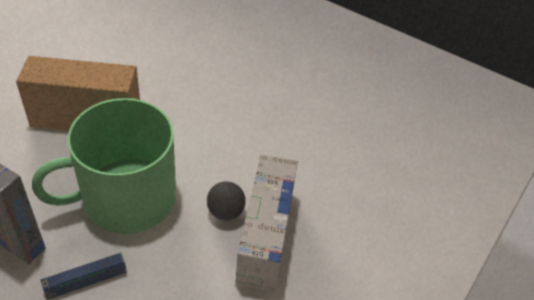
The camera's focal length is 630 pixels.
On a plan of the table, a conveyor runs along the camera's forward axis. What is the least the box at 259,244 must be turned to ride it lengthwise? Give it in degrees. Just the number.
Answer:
4
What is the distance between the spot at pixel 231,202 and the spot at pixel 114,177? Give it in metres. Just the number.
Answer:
0.12
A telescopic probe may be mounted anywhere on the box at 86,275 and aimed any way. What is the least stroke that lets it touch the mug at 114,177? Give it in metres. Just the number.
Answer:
0.03
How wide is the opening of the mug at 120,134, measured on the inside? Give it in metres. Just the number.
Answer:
0.09
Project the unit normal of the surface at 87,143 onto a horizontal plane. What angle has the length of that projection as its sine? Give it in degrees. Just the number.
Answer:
90
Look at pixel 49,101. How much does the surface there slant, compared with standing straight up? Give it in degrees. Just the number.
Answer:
0
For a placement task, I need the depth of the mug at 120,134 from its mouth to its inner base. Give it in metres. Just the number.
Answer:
0.09
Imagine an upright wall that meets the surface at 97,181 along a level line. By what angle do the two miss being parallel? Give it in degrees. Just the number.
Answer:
0
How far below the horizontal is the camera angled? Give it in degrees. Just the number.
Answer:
48
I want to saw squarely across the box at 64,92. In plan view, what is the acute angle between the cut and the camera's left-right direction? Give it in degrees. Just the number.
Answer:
89
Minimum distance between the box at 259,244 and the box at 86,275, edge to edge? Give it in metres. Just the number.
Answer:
0.10
